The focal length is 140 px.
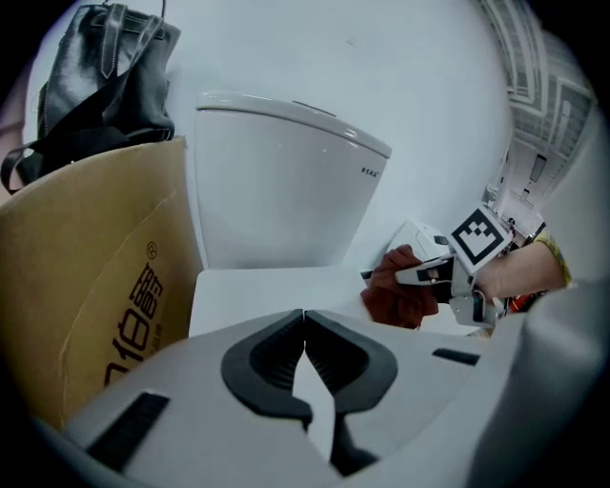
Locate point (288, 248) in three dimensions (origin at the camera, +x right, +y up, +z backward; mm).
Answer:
(-36, -13, -311)

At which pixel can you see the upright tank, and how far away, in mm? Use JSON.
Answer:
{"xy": [277, 181], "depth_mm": 222}

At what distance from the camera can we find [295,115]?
0.17m

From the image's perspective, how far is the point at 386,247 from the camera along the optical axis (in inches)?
31.80

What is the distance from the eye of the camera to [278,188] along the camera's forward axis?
22.9 cm

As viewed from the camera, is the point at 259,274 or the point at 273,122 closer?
the point at 273,122

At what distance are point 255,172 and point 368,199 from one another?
23.6cm

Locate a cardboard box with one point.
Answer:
(95, 285)

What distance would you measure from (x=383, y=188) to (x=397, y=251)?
0.44m

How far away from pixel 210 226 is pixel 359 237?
642 millimetres

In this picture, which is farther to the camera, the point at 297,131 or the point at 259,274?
the point at 259,274

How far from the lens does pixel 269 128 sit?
169 millimetres

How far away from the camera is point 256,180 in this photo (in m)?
0.21

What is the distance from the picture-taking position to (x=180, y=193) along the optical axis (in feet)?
0.99

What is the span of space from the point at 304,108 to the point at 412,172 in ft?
2.10

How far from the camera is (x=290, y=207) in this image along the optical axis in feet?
0.84

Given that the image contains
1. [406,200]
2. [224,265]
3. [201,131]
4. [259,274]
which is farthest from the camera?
[406,200]

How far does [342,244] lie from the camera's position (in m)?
0.36

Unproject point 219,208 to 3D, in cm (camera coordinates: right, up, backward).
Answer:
(-14.5, 5.8, -22.1)
